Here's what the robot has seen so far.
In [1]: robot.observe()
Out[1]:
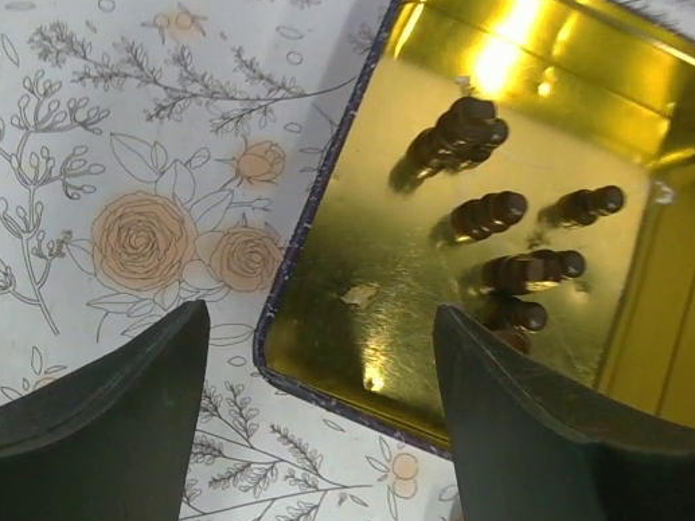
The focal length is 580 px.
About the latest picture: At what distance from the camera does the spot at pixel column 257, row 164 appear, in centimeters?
22.8
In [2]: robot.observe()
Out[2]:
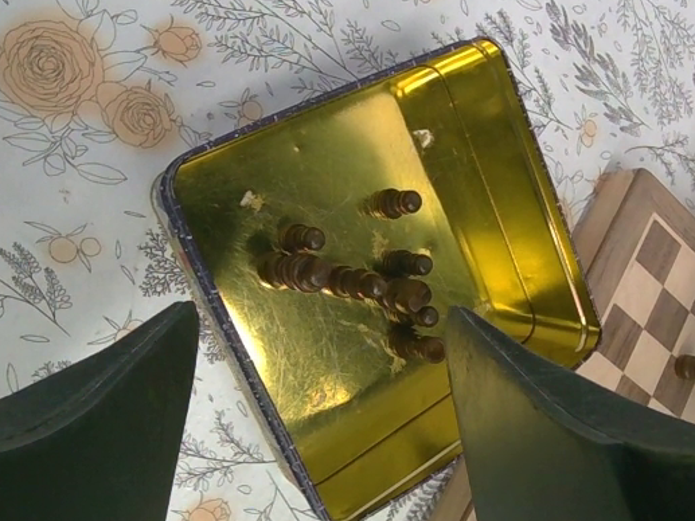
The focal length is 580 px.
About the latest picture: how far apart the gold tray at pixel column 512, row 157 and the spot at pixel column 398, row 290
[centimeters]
8.7
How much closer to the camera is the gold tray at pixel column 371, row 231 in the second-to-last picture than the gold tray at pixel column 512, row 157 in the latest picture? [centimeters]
5.4
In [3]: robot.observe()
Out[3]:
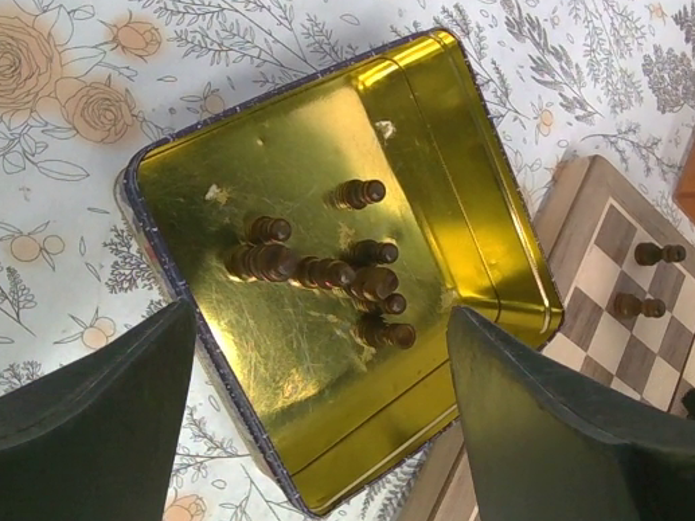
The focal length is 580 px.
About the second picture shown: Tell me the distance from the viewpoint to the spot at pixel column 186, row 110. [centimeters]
26.0
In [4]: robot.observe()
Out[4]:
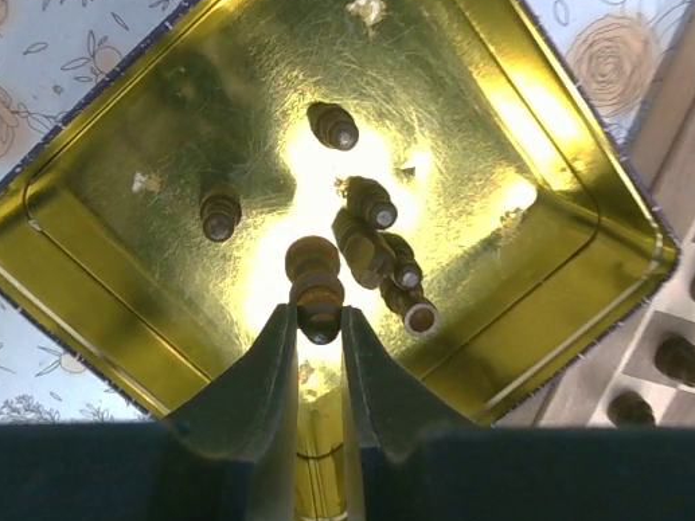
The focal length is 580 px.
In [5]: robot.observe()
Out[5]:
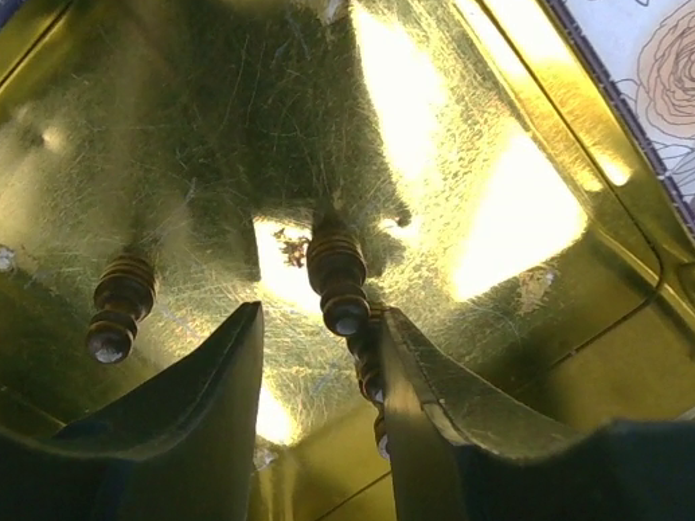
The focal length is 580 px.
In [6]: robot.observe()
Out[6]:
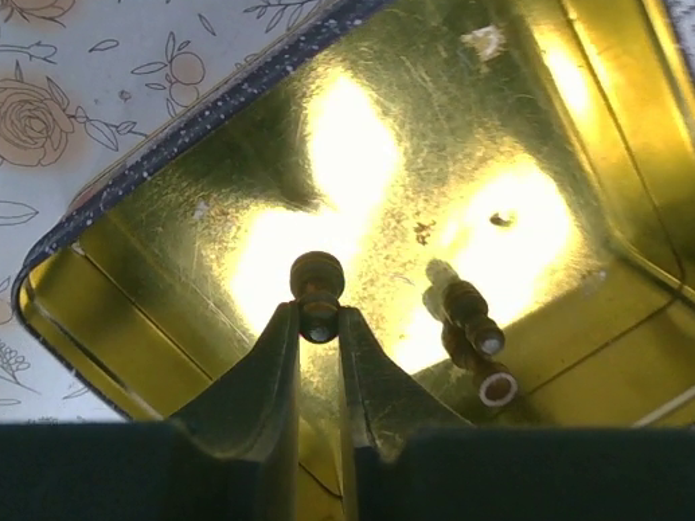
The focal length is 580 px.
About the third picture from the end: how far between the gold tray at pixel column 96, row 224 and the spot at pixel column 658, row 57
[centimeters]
22.8
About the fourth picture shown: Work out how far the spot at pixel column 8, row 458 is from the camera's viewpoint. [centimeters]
3.2
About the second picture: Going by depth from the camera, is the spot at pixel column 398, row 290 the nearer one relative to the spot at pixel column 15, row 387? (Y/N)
N
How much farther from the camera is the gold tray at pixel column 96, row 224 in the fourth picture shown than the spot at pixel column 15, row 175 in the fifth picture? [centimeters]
7.6
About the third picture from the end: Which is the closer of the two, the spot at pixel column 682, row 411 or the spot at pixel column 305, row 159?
spot at pixel column 305, row 159
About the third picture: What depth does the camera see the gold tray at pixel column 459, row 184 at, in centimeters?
31.1
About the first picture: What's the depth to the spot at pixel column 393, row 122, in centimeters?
23.9
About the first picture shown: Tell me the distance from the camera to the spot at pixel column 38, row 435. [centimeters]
6.8
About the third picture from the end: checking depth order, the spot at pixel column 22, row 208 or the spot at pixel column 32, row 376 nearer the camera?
spot at pixel column 22, row 208
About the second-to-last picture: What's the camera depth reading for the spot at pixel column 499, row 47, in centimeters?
13.4
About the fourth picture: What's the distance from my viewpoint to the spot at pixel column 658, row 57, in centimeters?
22.9
